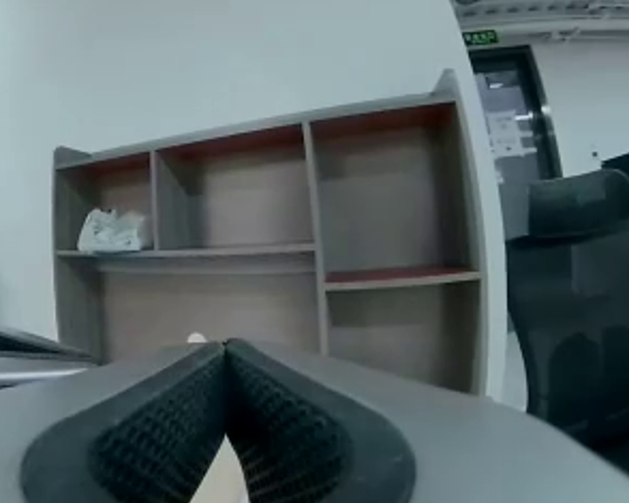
- How far does the spot at (369, 388) lie from the point of view of this shot? Answer in m.
= 0.083
- Give the range difference of the spot at (155, 307) relative to the spot at (471, 349). Answer in m.
= 0.166
- Camera-to-spot at (255, 215) range? Answer in m.
= 0.682
- Which one is less deep in the scene, the spot at (336, 384) or the spot at (97, 86)?
= spot at (336, 384)
